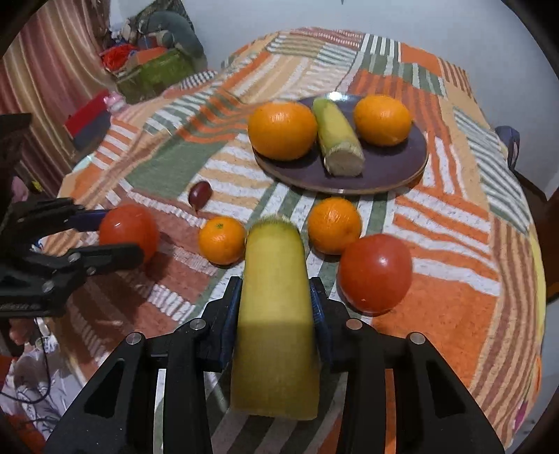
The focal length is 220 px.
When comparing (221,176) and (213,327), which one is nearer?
(213,327)

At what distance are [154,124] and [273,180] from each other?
0.900 ft

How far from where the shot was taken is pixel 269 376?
6.4 centimetres

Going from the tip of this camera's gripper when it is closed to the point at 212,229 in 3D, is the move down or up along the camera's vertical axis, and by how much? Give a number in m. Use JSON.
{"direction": "up", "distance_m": 0.038}

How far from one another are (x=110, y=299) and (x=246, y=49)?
2.110 ft

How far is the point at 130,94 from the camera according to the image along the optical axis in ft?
3.47

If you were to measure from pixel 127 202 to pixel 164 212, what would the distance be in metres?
0.07

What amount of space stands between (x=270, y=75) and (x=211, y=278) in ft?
1.27

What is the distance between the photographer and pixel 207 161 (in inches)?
8.90

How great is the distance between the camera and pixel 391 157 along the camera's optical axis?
184 mm

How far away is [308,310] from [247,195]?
123 mm

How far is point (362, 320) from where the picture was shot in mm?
115

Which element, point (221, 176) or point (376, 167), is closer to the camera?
point (376, 167)

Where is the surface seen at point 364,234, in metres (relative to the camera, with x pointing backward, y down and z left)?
(-0.147, 0.002, -0.066)

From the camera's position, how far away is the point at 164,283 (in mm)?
146

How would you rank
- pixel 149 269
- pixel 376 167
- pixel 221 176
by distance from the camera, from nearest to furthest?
pixel 149 269
pixel 376 167
pixel 221 176

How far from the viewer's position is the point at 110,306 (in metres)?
0.13

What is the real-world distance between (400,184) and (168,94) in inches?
19.47

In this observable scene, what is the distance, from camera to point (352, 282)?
0.11m

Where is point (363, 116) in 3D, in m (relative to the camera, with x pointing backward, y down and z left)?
(-0.180, -0.115, -0.090)

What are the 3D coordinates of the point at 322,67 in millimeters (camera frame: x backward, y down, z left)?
(-335, -330, -99)

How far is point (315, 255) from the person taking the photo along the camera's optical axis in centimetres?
14.8

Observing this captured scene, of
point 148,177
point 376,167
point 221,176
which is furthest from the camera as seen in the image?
point 148,177

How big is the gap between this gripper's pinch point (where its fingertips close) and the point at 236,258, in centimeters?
3.5

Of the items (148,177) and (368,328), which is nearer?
(368,328)

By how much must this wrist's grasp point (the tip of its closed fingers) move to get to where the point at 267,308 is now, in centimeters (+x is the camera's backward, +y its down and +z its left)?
(4.1, -0.4, 0.4)

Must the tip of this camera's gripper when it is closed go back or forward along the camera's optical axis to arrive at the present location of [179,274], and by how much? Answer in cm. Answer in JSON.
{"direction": "forward", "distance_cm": 2.1}
